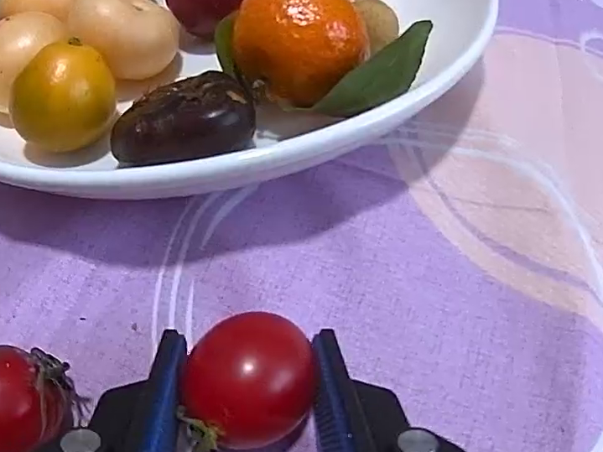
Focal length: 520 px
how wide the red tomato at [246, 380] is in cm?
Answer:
2.9 centimeters
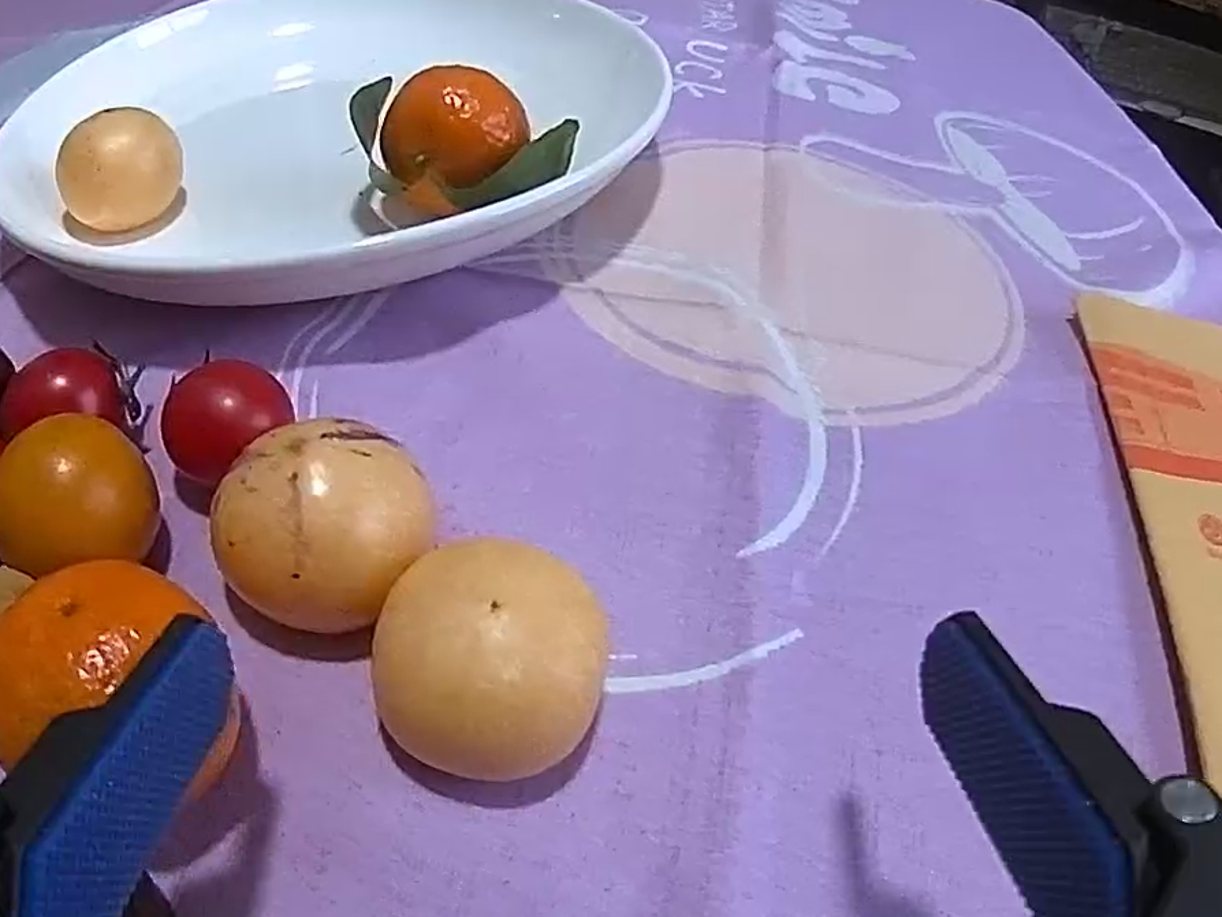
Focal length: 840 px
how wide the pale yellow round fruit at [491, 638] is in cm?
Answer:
4.0 centimeters
